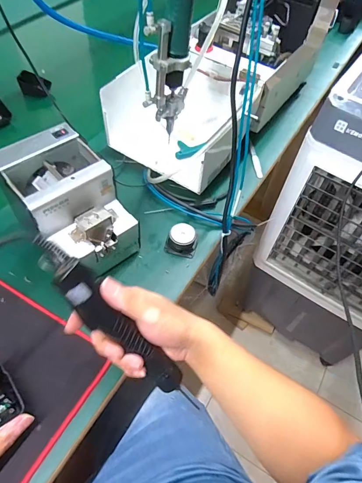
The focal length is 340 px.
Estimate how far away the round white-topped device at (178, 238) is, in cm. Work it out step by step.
Edges: (181, 223), (181, 256)
Actual span across the view ≈ 5.7 cm
Span in the image = 256 - 223 = 33 px
Depth = focal length · actual span / span in the image = 340 · 5.7 / 33 = 58.7 cm
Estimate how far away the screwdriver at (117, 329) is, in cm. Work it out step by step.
Edges: (38, 234), (197, 408)
Actual span across the view ≈ 25.9 cm
Span in the image = √((197 - 38)² + (408 - 234)²) = 236 px
Depth = focal length · actual span / span in the image = 340 · 25.9 / 236 = 37.3 cm
